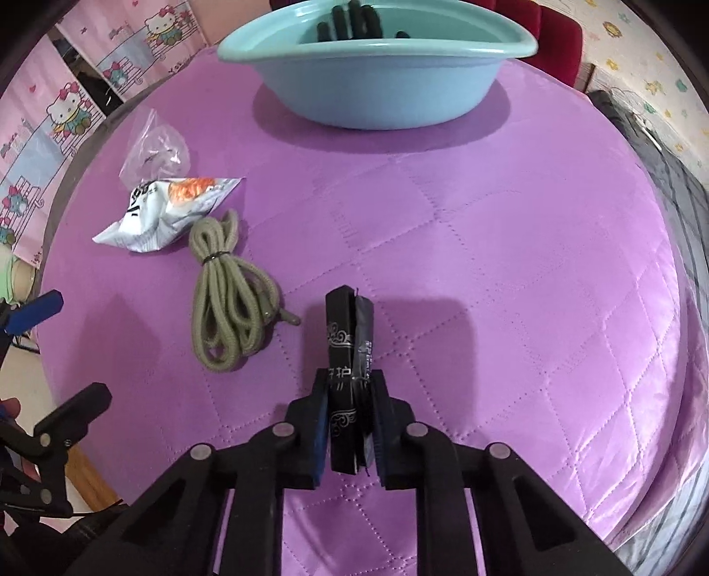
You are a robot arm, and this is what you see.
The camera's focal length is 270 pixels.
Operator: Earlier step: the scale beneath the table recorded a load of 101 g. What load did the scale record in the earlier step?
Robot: 101 g
Operator: So how far away from us is the spot at pixel x=319, y=507 in this picture? No need to be exact. Use a full sentence.
Robot: In camera coordinates, the spot at pixel x=319, y=507 has a depth of 5 inches.
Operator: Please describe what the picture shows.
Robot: A black gripper holds a narrow black item above a table with a purple quilted cover, on which lie a bundled olive cord, a crumpled wrapper, a piece of clear plastic and a light blue-green basin containing dark objects.
Operator: Measure how far the basin located at x=376, y=84 and the spot at pixel x=144, y=382 are from each other. No need to be exact. Use a full sentence.
Robot: The distance separating the basin located at x=376, y=84 and the spot at pixel x=144, y=382 is roughly 10 inches.
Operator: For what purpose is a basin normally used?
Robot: Holding water or washing items
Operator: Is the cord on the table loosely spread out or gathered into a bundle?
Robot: Gathered into a bundle
